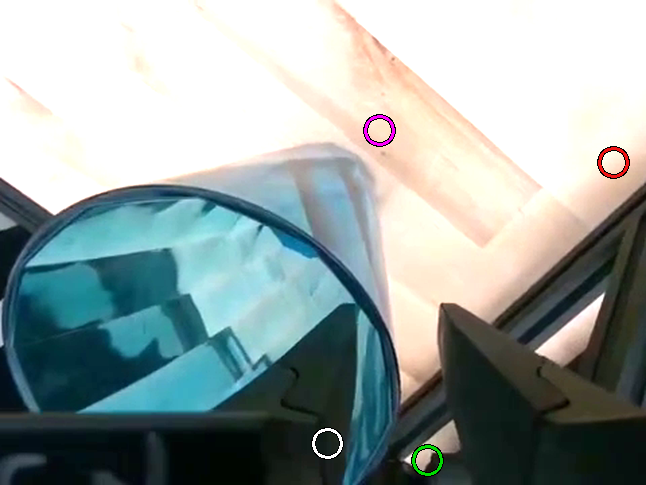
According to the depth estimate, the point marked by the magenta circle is 225 mm from the camera.
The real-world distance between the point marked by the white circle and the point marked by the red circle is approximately 218 mm.
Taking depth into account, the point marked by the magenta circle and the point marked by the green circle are 209 mm apart.
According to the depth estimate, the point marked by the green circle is 275 mm from the camera.
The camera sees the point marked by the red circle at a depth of 209 mm.
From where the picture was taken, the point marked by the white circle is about 65 mm away.
